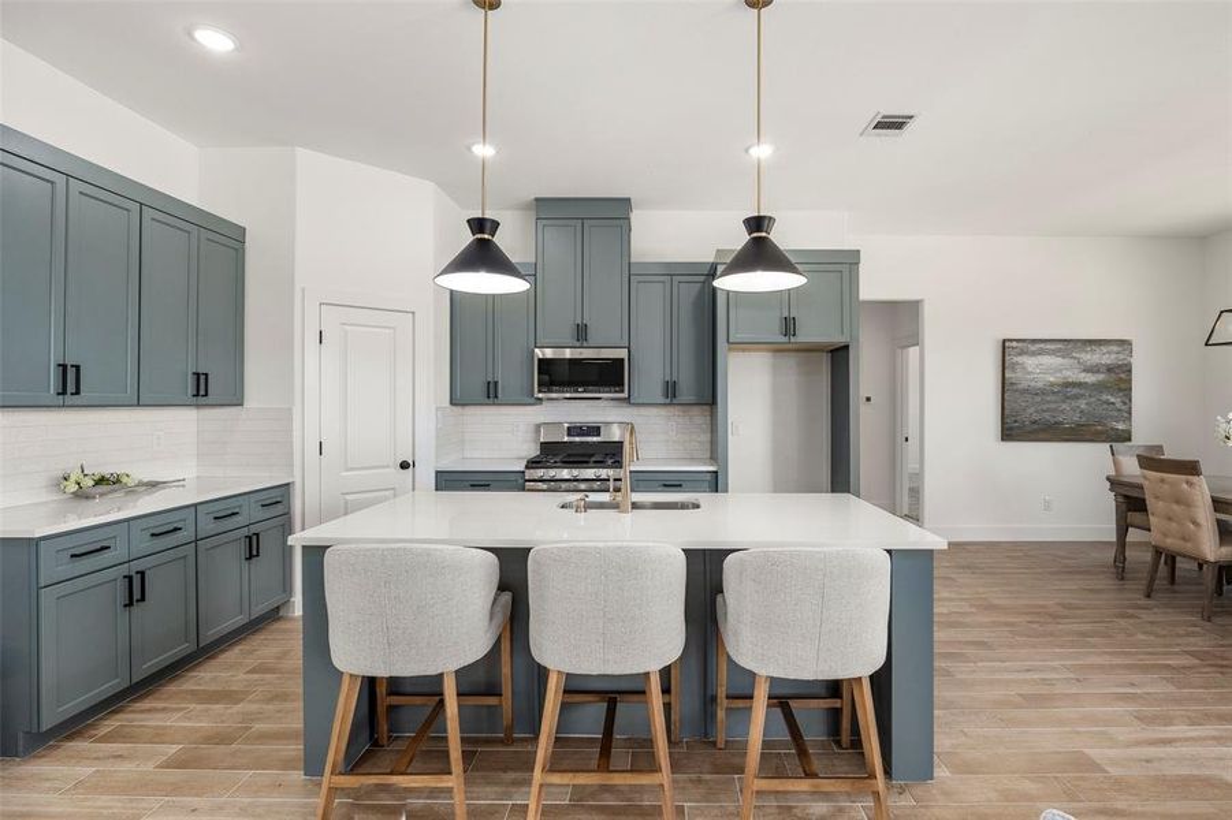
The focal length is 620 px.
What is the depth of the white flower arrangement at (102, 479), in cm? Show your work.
Edge pixels: (58, 484), (136, 479)
Actual size ≈ 37.6 cm
Apparent size = √((136 - 58)² + (484 - 479)²) = 78 px
Distance from the camera = focal length · actual size / apparent size = 620 · 37.6 / 78 = 298.9 cm
